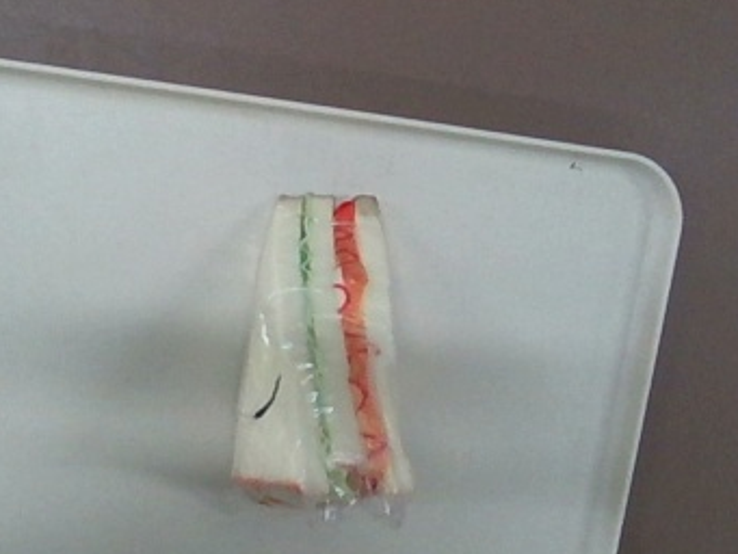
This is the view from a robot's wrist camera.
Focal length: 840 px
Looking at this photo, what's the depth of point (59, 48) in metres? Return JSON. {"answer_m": 0.355}
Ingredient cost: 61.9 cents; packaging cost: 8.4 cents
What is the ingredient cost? The ingredient cost is 61.9 cents.
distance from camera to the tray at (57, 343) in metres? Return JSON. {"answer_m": 0.367}
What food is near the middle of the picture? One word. Sandwich
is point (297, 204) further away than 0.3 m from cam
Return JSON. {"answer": true}
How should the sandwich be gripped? Gently, without squashing it
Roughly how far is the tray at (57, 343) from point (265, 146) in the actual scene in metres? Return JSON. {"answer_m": 0.130}
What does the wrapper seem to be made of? Clear plastic film
